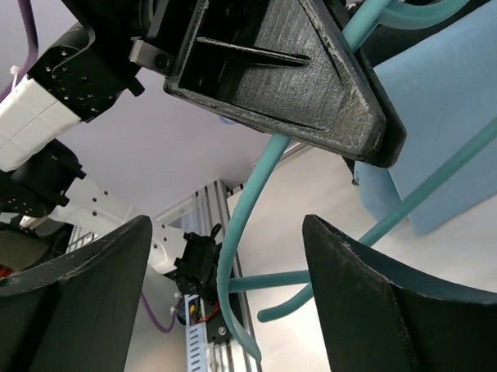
TCP lateral offset to the light-blue cloth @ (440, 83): Right 9 inches.
the light-blue cloth ahead of fingertips along the approach axis: 8 inches.
